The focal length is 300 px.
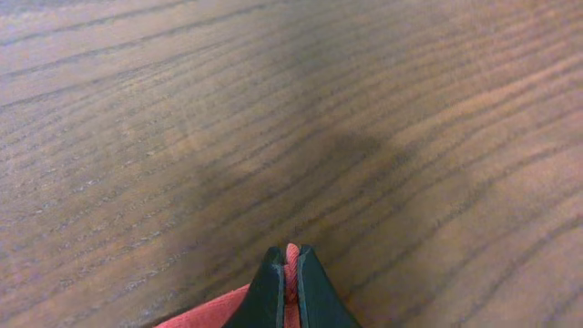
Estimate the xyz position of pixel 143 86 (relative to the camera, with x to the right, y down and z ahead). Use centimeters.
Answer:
(-6.2, -3.3, 12.5)

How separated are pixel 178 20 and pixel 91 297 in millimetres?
118

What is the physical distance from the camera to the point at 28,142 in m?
0.120

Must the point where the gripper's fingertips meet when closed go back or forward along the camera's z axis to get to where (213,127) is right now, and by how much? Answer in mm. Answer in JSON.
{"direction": "forward", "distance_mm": 23}

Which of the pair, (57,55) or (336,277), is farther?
(57,55)

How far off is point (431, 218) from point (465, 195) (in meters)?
0.015

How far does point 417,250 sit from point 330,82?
0.233 ft

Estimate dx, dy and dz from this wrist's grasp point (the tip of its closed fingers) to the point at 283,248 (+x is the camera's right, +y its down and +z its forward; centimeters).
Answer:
(-0.2, -0.5, 0.7)

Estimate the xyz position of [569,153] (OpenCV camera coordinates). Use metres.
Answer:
(0.103, -0.003, 0.107)

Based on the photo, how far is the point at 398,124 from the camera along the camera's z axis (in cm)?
11.4

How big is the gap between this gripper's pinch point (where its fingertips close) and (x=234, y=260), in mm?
20

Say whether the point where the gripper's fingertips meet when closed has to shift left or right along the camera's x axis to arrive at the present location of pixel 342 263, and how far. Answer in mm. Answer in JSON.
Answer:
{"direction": "right", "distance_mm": 19}

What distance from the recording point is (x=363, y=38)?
12.6cm

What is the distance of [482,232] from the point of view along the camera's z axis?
0.330ft

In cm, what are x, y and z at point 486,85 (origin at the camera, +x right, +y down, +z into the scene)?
(7.9, -3.1, 11.7)

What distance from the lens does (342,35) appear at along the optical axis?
0.418 ft

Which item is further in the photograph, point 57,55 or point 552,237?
point 57,55

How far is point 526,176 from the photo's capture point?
0.106m

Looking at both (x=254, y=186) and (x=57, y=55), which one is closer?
(x=254, y=186)

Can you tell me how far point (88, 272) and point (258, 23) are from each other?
12.0cm

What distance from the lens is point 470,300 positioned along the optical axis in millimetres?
95

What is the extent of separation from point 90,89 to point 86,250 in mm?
67

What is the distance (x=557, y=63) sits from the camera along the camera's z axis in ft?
0.388

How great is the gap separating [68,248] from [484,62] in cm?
17.6

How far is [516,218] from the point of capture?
101 millimetres
